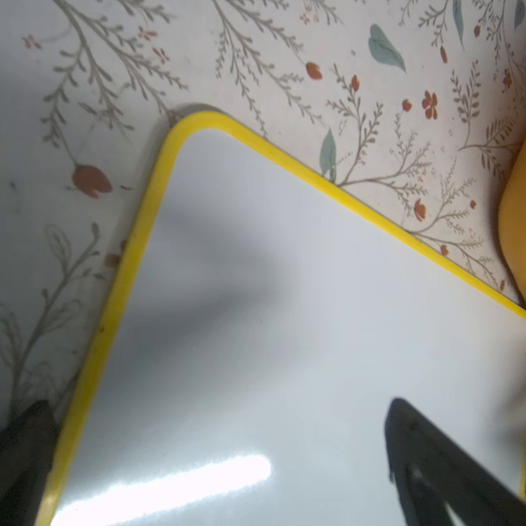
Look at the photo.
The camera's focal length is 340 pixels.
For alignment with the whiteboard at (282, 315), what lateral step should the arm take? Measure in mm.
right: 27 millimeters

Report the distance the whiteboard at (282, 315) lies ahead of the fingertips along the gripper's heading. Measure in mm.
approximately 44 millimeters

